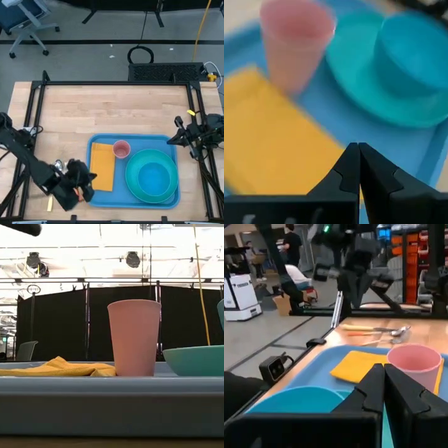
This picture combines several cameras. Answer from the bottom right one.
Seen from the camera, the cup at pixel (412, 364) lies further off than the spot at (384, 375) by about 156 mm.
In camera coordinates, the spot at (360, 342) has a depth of 569 mm.
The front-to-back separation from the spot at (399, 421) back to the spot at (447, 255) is 1678 mm.
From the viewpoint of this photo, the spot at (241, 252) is 3166 mm away.
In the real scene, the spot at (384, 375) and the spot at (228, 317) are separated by 3657 mm, point to point.
